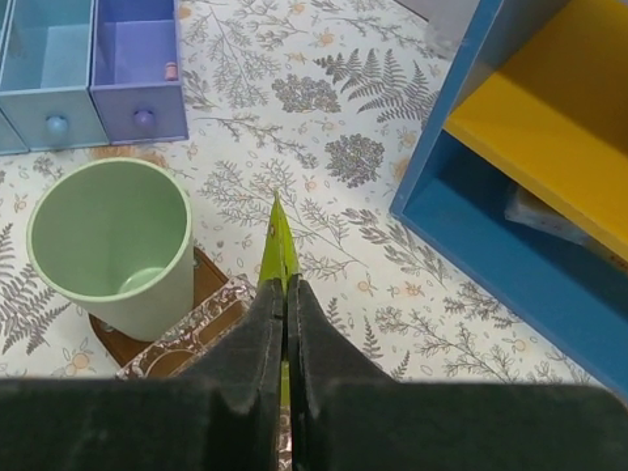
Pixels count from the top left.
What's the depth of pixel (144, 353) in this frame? 28.9 centimeters
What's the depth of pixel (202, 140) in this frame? 49.0 centimeters
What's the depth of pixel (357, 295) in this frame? 43.3 centimeters
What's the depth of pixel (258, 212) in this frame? 46.0 centimeters
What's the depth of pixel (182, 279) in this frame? 29.6 centimeters
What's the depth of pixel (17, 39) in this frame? 45.2 centimeters
